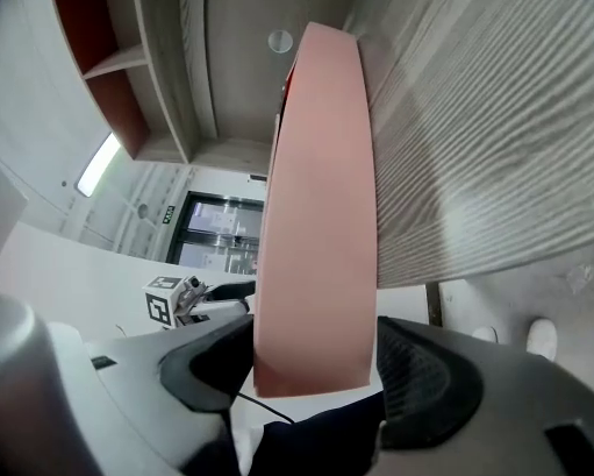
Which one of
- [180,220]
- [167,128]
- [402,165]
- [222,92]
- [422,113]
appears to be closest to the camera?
[422,113]

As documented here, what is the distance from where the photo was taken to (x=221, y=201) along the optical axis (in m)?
3.477

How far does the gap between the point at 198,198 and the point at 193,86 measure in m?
3.547

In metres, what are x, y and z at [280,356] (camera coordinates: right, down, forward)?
(-0.008, 0.053, 0.071)

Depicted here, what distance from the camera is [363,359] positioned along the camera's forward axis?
0.073 metres

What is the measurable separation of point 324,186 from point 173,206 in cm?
360.4

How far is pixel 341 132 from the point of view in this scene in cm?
8.8

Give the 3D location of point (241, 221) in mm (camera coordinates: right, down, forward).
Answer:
(-1134, -324, 3487)

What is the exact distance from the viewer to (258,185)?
12.102ft

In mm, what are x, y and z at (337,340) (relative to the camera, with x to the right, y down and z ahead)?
(18, 48, 74)

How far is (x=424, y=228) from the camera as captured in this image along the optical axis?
5.4 cm

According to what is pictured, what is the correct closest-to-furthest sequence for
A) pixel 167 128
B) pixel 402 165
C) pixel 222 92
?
pixel 402 165
pixel 222 92
pixel 167 128

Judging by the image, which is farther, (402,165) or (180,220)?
(180,220)

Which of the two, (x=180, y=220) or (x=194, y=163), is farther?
(x=180, y=220)

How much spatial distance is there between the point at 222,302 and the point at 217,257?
10.686 ft

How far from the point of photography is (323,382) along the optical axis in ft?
0.230

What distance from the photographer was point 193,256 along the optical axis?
3077 millimetres

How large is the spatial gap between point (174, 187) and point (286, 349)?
380.5cm

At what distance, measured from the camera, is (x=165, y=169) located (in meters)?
2.612

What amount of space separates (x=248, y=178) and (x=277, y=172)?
3953 millimetres

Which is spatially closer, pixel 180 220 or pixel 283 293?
pixel 283 293

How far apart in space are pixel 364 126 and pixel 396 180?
1.64 inches

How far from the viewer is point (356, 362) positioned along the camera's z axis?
0.073 meters
